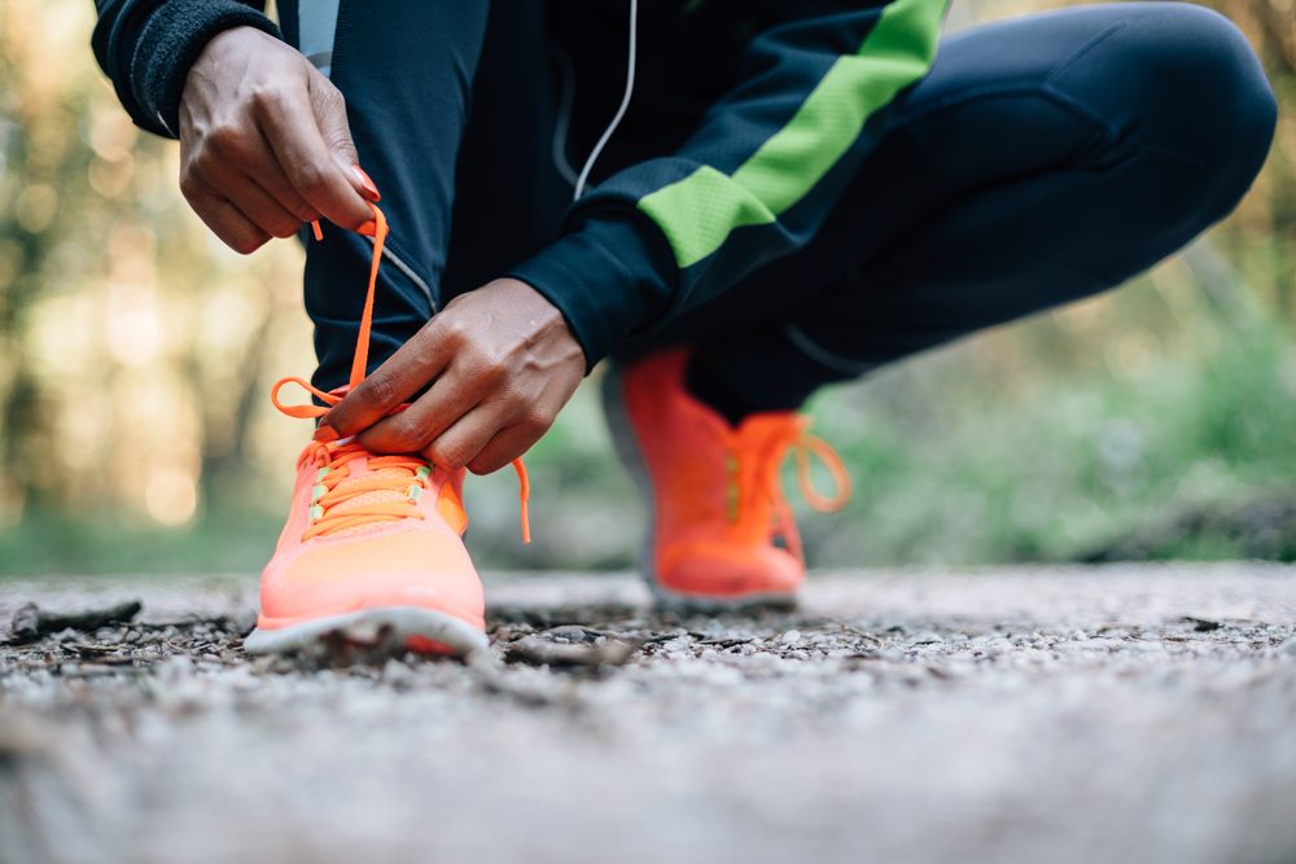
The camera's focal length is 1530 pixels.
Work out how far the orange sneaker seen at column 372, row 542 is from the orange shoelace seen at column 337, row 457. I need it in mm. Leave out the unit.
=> 69
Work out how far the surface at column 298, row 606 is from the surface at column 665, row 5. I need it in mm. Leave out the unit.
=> 450
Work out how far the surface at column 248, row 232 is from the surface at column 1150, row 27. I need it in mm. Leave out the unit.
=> 531
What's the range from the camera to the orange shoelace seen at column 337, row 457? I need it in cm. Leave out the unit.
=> 69.0
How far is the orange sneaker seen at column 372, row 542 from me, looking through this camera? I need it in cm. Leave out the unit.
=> 63.6
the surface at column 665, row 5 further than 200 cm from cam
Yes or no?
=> No.
